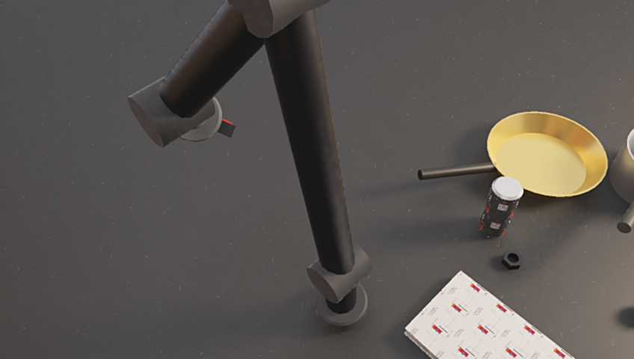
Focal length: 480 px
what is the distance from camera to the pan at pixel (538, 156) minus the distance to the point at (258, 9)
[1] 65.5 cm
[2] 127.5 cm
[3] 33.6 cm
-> 1
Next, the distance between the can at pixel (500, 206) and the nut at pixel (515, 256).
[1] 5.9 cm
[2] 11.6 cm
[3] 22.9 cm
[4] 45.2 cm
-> 2
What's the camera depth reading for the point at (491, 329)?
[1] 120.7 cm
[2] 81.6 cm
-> 2
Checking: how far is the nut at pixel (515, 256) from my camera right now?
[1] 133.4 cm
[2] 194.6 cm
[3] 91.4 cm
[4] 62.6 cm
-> 3
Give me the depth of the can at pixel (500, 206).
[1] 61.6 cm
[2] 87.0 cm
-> 2
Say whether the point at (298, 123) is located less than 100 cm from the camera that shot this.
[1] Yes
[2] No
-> 1
